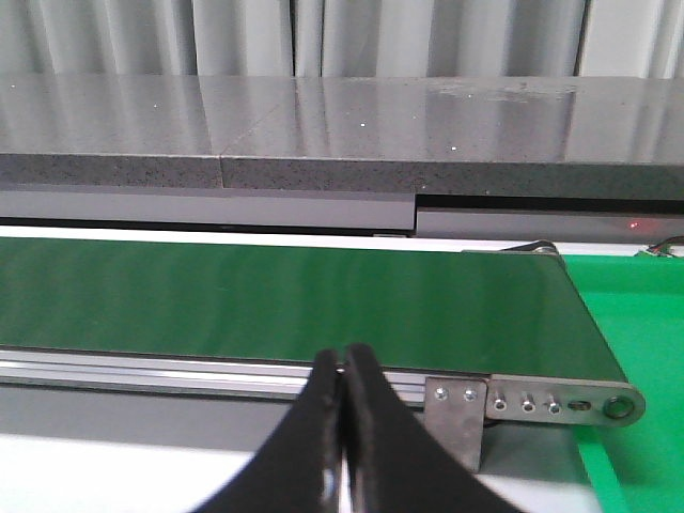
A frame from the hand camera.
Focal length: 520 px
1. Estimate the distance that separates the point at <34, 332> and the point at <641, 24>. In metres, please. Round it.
It's about 1.15 metres.
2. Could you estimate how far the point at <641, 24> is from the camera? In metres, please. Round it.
About 1.03 metres.
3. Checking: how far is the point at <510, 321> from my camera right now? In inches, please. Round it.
About 13 inches from the camera.
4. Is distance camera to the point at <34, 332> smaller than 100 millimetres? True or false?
false
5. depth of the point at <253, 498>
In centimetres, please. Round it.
It's about 6 centimetres away.
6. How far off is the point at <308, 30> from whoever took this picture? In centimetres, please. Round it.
112 centimetres from the camera.
